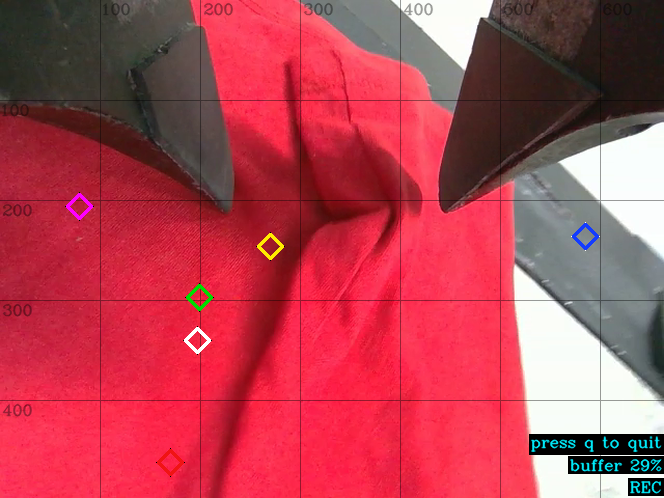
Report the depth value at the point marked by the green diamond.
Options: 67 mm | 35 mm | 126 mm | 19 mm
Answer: 126 mm
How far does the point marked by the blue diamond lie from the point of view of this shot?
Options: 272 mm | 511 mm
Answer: 272 mm
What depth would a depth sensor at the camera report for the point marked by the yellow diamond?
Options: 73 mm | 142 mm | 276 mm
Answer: 142 mm
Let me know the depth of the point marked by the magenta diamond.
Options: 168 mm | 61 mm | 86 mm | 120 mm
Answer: 120 mm
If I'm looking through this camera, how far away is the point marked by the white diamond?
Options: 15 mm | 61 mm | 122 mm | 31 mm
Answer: 122 mm
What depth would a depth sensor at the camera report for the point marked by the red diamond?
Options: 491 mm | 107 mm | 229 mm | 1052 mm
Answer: 107 mm
